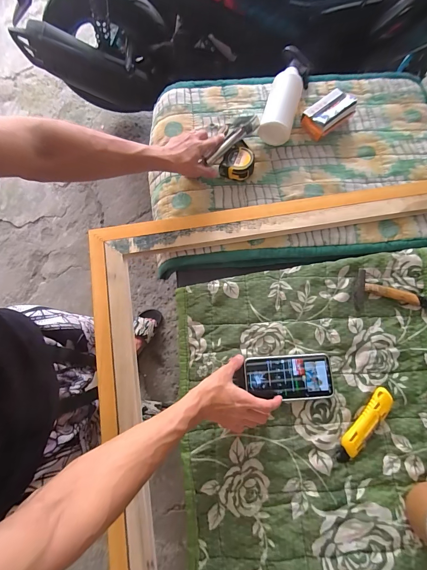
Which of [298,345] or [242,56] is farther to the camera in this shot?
[242,56]

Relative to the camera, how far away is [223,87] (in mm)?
687

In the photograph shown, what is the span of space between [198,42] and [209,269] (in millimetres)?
991

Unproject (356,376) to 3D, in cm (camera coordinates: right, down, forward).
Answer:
(26.9, 17.0, 55.9)

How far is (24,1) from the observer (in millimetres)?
989

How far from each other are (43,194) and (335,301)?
5.007ft

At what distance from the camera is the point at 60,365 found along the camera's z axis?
498mm

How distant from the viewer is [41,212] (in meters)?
1.478

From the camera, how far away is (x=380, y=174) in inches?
25.24

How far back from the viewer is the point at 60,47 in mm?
972

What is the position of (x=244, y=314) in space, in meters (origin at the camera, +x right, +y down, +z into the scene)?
(0.061, 0.056, 0.573)

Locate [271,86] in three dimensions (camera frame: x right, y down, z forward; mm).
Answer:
(138, -473, 673)

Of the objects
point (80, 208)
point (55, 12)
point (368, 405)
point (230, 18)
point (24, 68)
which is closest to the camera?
point (368, 405)

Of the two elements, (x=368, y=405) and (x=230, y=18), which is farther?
(x=230, y=18)

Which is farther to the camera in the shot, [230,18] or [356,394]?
[230,18]

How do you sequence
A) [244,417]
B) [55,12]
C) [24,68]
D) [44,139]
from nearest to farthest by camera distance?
1. [44,139]
2. [244,417]
3. [55,12]
4. [24,68]

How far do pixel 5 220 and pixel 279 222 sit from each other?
4.944 ft

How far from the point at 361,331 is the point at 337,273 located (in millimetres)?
119

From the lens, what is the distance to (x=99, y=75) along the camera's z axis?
42.87 inches

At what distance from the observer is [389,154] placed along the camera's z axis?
0.652 meters

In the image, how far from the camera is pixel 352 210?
1.981ft

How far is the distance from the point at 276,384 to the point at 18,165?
1.616 ft

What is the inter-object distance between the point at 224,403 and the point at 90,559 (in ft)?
3.963
